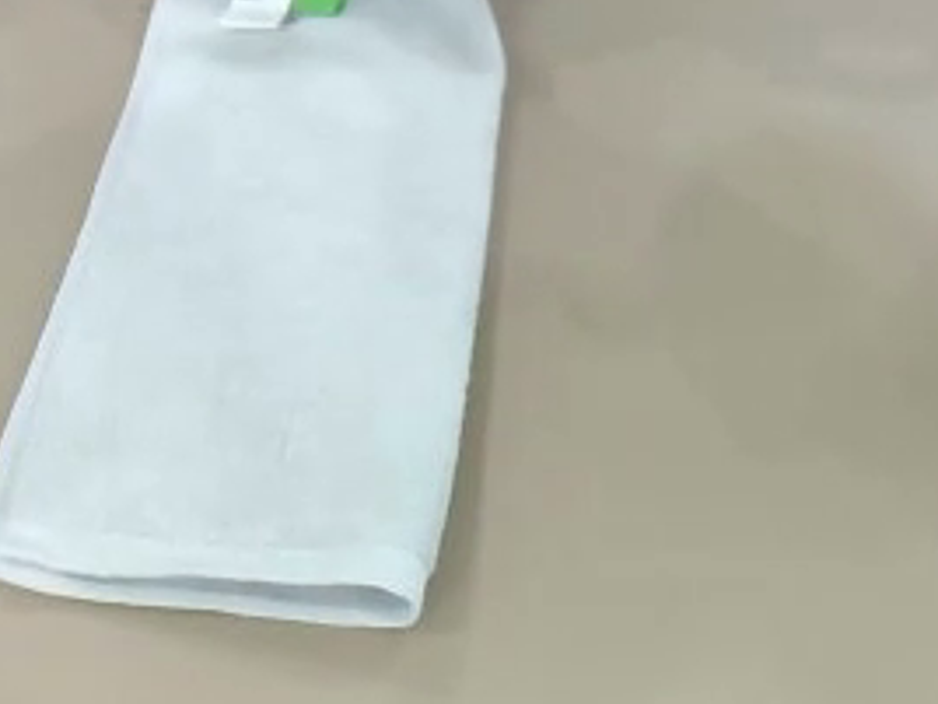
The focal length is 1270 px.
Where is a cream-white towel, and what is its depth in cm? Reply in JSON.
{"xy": [232, 436], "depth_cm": 48.8}
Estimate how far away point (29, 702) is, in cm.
43.8
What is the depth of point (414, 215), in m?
0.542
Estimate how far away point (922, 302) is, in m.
0.535
